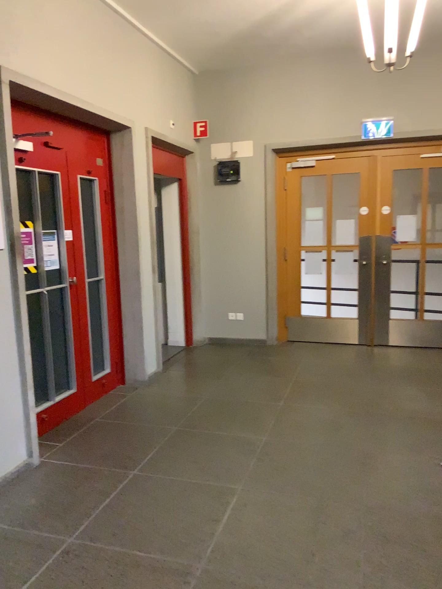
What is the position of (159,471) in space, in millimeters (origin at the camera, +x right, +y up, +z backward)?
(-379, -1138, -3020)

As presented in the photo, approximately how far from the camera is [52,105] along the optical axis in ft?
11.0

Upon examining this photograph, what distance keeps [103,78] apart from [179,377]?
111 inches

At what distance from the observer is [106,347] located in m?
4.65

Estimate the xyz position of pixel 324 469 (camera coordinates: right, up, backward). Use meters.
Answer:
(0.64, -1.11, -2.99)

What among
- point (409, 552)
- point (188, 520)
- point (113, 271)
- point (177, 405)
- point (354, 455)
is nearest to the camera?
point (409, 552)

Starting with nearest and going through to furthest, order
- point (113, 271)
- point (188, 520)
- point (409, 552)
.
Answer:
point (409, 552), point (188, 520), point (113, 271)

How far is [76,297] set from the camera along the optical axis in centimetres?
397

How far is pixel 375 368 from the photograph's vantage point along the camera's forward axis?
4969 millimetres

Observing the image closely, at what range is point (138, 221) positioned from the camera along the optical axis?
4.49 metres

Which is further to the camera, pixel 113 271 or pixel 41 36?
pixel 113 271

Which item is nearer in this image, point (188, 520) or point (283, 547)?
point (283, 547)

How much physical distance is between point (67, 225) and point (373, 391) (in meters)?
2.96

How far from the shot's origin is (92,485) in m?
2.88

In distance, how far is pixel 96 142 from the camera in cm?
423

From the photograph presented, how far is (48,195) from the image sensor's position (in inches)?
137

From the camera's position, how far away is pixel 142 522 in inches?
99.1

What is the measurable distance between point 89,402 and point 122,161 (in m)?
2.14

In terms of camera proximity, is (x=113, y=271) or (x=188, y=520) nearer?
(x=188, y=520)

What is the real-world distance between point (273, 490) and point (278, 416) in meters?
1.08

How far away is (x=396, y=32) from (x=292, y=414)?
9.34 ft

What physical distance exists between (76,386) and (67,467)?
0.94 metres

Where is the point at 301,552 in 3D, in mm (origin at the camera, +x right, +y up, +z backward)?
(377, -1222, -2254)
